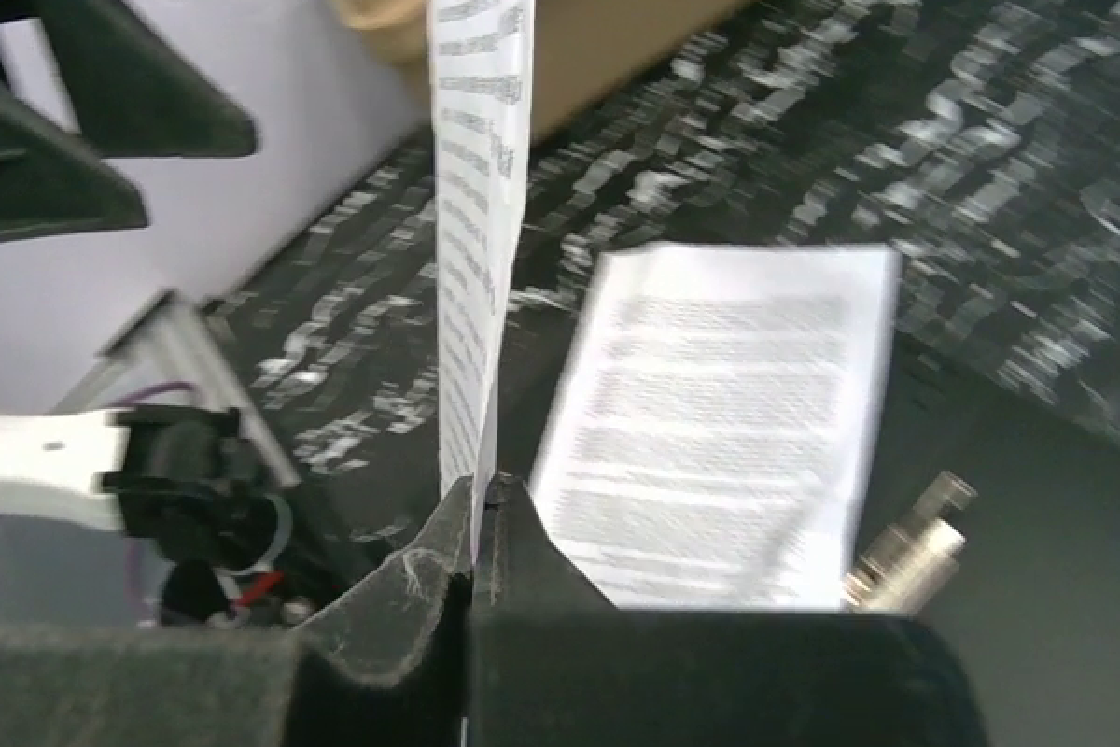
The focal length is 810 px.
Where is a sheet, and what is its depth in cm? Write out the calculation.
Pixel: (699, 475)
Edges: (555, 403), (872, 440)
Size in pixels = sqrt((872 - 555)**2 + (440 - 403)**2) = 319 px
True size ~ 20.9 cm
Depth = focal length * true size / size in pixels = 810 * 20.9 / 319 = 53.1 cm
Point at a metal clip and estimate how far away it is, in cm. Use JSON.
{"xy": [908, 566], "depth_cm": 42.9}
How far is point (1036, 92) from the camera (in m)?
0.564
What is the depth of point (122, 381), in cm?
78.8
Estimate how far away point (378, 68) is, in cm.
84.2
